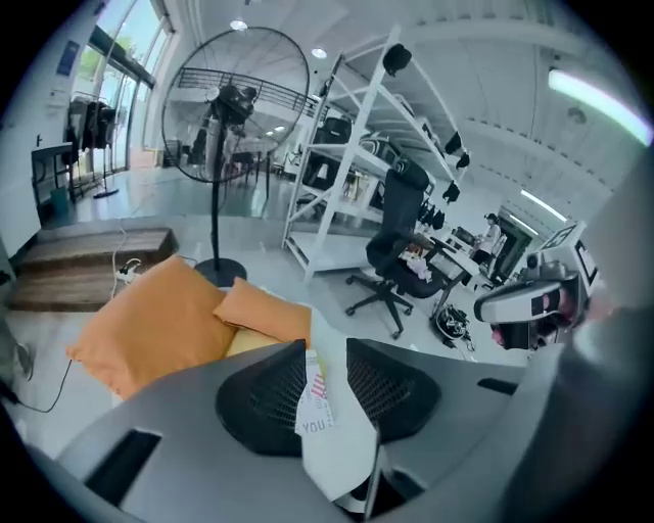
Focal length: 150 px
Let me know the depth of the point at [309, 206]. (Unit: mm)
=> 1149
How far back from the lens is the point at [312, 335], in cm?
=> 61.9
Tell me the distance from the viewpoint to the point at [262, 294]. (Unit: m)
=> 0.575
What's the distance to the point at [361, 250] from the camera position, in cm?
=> 173.7
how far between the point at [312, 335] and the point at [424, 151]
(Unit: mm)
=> 1817
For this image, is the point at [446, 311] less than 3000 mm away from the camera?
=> Yes
